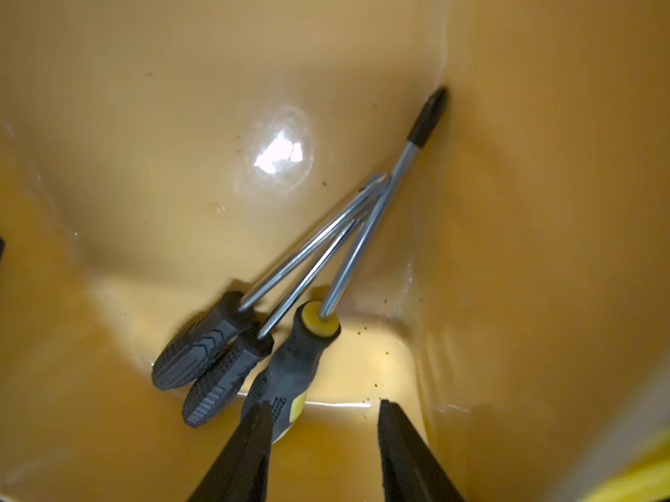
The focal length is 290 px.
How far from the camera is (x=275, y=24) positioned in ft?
0.248

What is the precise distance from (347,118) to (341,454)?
0.449ft

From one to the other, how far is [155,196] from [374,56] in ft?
0.271

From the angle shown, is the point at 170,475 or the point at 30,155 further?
the point at 170,475

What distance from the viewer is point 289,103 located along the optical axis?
85mm

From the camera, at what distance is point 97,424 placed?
4.95 inches

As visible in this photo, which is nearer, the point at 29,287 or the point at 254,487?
the point at 254,487

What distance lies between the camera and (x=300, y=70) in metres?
0.080

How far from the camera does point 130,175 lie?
0.319 ft

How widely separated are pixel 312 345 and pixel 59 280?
9.7 cm

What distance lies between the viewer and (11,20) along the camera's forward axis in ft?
0.249

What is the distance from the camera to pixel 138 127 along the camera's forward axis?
90 millimetres

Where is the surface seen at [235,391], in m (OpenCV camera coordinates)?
(-0.048, 0.063, 0.139)

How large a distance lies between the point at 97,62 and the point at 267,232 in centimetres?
6.7

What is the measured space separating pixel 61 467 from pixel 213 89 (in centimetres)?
15.0

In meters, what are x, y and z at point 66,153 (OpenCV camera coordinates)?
(-0.089, -0.030, 0.094)

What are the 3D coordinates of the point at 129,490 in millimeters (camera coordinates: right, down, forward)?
(-88, 97, 122)

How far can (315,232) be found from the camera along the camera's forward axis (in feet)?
0.343

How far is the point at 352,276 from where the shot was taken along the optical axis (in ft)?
0.370

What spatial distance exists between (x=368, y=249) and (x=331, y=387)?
7.5 cm

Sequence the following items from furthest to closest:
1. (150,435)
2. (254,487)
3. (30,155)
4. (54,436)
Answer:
1. (150,435)
2. (54,436)
3. (30,155)
4. (254,487)

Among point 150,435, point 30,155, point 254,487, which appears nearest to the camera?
point 254,487

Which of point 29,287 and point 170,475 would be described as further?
point 170,475
